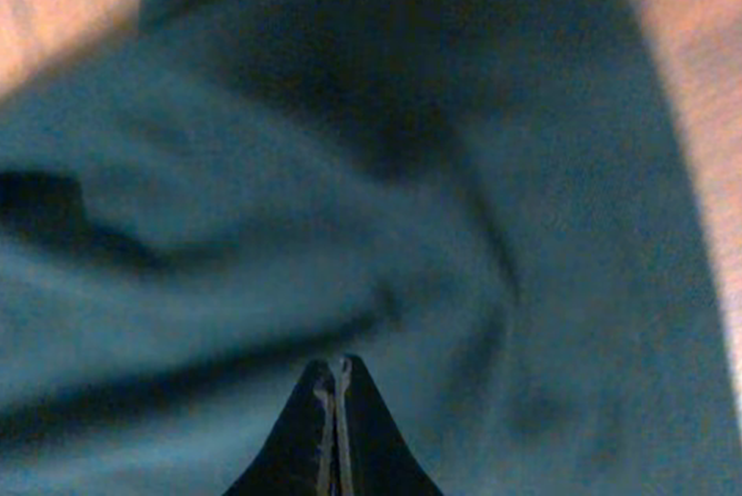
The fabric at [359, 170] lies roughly 68 mm from the fingertips.
